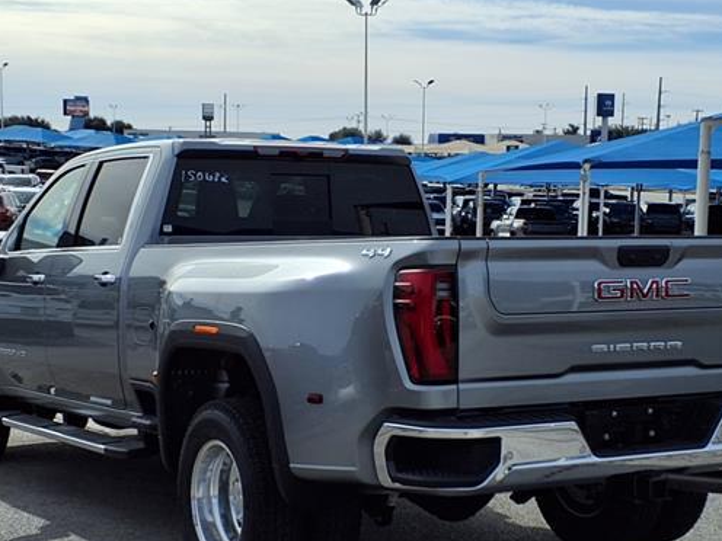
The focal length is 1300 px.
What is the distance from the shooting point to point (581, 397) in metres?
5.06

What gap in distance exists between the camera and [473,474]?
15.7 feet

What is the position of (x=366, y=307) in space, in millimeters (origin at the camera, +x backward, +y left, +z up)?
(-4874, -19, -140)

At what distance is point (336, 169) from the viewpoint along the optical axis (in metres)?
7.54

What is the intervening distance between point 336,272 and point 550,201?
155 feet

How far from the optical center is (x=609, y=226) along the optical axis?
4681cm

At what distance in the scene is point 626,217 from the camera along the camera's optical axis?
159 feet

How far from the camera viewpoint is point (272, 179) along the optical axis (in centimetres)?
737

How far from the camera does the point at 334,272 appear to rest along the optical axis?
16.6 ft

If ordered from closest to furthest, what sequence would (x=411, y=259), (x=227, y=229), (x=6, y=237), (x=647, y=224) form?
(x=411, y=259) < (x=227, y=229) < (x=6, y=237) < (x=647, y=224)

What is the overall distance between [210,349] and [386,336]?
117 centimetres

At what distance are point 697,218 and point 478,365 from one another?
17059 mm

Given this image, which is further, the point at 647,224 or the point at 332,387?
the point at 647,224

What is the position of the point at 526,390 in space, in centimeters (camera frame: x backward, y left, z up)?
(-493, -63, -46)

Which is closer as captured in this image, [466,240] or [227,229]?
[466,240]

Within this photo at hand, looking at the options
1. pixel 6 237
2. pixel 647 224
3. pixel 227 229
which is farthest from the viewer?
pixel 647 224

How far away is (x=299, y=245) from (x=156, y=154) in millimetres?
1942

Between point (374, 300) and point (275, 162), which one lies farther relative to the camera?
point (275, 162)

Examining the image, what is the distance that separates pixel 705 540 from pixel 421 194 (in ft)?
8.58

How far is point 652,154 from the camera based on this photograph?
85.0ft

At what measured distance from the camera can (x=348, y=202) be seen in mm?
7585

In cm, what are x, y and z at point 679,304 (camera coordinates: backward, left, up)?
(-530, -131, -14)

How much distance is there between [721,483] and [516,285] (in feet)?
4.58
